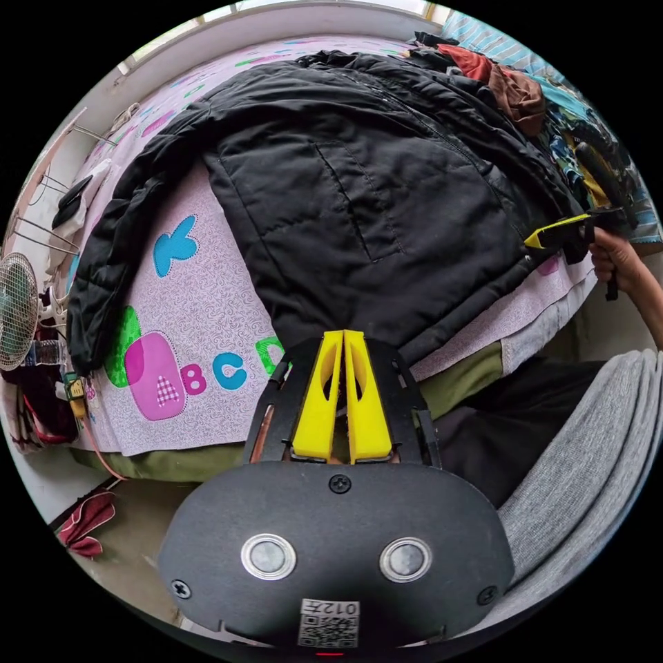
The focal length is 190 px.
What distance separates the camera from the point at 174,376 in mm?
171

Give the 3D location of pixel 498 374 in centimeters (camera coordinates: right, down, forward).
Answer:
(19.8, 4.4, 18.1)

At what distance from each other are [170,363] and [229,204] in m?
0.179

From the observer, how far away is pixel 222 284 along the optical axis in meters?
0.171

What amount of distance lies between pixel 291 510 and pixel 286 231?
6.93 inches

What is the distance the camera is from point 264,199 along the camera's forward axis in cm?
14.3

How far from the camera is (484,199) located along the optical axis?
149 mm

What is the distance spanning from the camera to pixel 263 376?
0.563ft

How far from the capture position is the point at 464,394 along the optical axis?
17.9cm

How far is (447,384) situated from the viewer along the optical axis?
17.7 cm

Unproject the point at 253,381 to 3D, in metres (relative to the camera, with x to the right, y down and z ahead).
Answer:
(-0.076, 0.041, 0.171)

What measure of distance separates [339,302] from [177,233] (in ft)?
0.712

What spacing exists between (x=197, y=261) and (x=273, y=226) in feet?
0.322

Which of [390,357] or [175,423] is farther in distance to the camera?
[175,423]

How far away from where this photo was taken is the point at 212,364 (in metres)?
0.171

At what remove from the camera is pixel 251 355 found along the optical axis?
0.172 metres

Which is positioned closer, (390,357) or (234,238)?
(390,357)

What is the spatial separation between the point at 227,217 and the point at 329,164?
11.6 cm

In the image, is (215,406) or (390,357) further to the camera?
(215,406)

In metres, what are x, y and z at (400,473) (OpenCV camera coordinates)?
(0.020, 0.041, 0.049)

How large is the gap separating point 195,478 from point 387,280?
0.333 meters
